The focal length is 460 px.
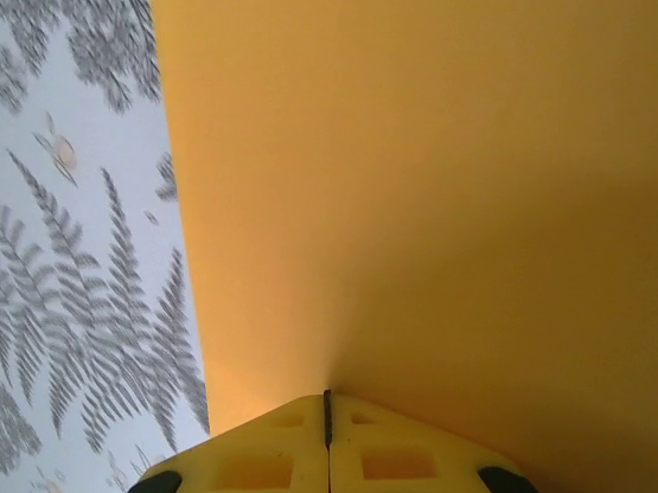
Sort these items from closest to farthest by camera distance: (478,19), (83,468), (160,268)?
(478,19), (160,268), (83,468)

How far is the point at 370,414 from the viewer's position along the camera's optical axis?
0.264ft

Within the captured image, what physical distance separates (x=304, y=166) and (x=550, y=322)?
43 millimetres

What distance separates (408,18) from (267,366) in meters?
0.068

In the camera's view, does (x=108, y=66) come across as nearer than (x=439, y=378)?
No

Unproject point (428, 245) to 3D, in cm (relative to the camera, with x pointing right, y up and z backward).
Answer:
(1.4, 0.0, -6.7)

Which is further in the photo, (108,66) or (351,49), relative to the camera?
(108,66)

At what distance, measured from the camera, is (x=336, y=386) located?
8.5cm

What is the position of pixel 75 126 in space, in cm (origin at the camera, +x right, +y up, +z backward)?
(-6.3, 3.0, -11.2)

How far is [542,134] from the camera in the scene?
5.7cm

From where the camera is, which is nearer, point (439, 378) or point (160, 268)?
point (439, 378)

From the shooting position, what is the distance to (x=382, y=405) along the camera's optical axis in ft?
0.274

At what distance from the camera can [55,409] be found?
0.162 m

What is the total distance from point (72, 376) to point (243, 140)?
11.4 cm

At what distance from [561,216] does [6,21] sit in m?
0.137

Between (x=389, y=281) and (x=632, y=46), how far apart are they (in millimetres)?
43

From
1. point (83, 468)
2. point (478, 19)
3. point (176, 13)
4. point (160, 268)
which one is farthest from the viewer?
point (83, 468)

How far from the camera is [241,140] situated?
3.18 inches

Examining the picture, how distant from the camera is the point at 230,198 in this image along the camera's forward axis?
0.086 metres

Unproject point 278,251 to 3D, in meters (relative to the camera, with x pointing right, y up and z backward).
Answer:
(-0.009, -0.001, -0.083)

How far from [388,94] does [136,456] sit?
0.439ft

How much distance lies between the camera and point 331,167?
72 millimetres

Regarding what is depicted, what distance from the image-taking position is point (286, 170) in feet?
0.252
